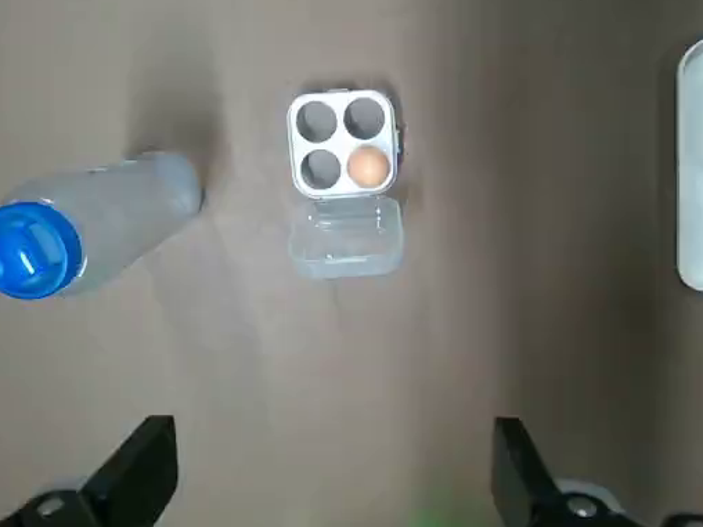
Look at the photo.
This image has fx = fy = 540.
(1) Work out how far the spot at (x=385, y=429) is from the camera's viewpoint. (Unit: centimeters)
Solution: Depth: 64.6 centimeters.
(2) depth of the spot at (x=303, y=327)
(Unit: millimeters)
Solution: Somewhere near 611 millimeters.
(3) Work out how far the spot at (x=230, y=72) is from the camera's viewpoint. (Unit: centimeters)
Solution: Its depth is about 53.6 centimeters.
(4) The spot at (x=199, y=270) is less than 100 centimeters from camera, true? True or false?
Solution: true
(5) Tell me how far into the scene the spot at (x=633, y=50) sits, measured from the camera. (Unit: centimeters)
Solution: The camera is 51.8 centimeters from the spot at (x=633, y=50).
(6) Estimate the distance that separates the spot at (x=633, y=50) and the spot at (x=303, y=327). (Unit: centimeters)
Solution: Around 44.8 centimeters, point to point.
